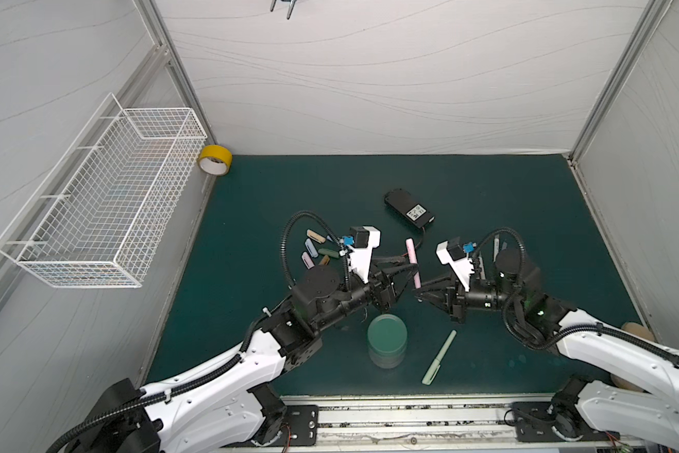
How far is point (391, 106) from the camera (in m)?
1.123
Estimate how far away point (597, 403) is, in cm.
61.4
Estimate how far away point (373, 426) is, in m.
0.765
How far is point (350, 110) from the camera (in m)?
1.128
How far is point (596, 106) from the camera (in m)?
1.121
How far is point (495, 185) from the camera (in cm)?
120.0
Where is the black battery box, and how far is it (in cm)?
(406, 204), 109.8 cm
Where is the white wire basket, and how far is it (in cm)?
(101, 216), 69.6 cm
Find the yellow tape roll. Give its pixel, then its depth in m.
(213, 158), 1.180 m
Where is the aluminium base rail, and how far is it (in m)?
(343, 422), 0.764 m
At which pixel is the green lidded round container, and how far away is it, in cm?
(387, 333), 76.9 cm
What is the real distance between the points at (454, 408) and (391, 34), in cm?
86.8
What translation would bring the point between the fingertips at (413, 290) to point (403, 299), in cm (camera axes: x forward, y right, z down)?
-7.1, -2.5, -0.3
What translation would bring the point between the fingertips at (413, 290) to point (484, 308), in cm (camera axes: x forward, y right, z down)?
-5.8, 12.2, 1.8
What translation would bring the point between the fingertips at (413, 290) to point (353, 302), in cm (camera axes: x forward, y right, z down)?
-10.0, -11.1, -0.6
